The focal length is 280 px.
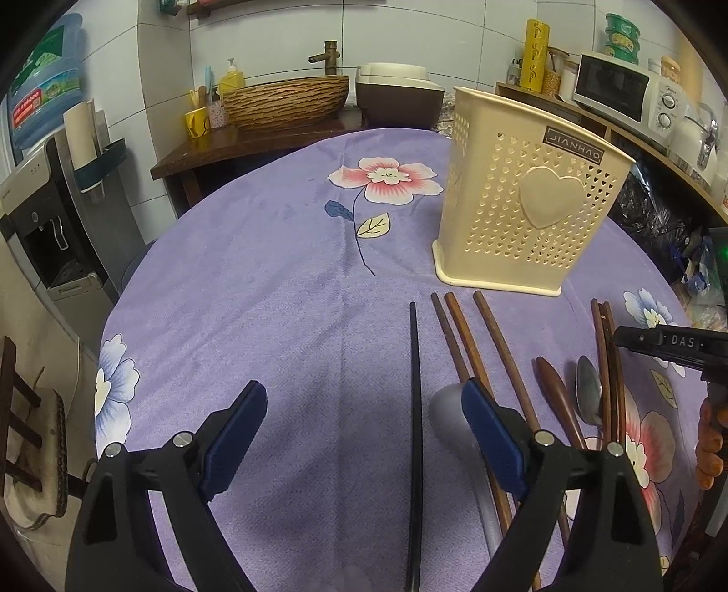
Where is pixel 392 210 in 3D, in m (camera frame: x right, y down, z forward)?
(0.032, -0.109, 0.305)

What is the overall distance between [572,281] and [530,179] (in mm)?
160

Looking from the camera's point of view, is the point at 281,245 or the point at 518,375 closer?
the point at 518,375

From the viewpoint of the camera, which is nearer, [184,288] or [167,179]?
[184,288]

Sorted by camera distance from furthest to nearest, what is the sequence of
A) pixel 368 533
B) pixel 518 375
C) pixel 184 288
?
pixel 184 288 > pixel 518 375 > pixel 368 533

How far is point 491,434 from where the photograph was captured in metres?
0.082

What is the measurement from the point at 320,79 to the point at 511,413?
30.62 inches

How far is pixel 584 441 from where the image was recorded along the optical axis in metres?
0.131

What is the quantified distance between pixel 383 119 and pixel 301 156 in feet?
1.085

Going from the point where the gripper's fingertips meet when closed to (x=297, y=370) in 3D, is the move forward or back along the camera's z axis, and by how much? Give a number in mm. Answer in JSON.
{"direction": "forward", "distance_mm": 43}

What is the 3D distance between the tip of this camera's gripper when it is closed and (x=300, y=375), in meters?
0.058

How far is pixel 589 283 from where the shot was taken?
0.241 metres

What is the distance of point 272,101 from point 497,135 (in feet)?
2.124

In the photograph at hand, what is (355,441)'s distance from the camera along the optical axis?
0.477 ft

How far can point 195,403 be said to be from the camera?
15.2cm

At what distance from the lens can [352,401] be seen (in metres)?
0.162

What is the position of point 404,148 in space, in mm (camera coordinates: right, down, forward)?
(72, -285, 443)

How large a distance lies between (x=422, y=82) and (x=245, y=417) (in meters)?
0.739

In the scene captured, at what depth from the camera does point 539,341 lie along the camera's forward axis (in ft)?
0.630

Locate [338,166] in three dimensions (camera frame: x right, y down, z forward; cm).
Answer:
(-3.9, -21.0, 38.4)

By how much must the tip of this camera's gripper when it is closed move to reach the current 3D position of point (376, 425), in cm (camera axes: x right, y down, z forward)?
(0.7, 3.5, 2.2)

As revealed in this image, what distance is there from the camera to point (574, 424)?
0.455 feet

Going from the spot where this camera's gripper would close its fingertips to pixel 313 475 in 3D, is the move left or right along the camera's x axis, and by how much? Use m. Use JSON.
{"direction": "left", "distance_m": 0.028}

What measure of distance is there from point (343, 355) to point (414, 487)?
3.76 inches

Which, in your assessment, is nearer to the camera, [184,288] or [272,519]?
[272,519]

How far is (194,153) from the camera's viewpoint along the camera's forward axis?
0.562 metres

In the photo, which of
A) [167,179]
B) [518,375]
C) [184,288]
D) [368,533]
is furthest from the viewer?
[167,179]
